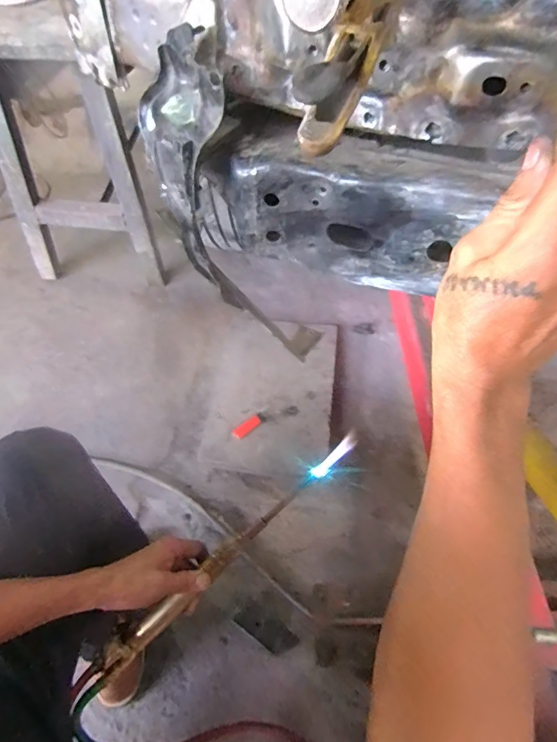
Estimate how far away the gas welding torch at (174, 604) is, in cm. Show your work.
Edges: (96, 683), (304, 478)
True span ≈ 35.3 cm
Span in pixels = √((304 - 96)² + (683 - 478)²) = 292 px
Focal length ≈ 430 px
Depth = focal length × true span / span in pixels = 430 × 35.3 / 292 = 52.0 cm
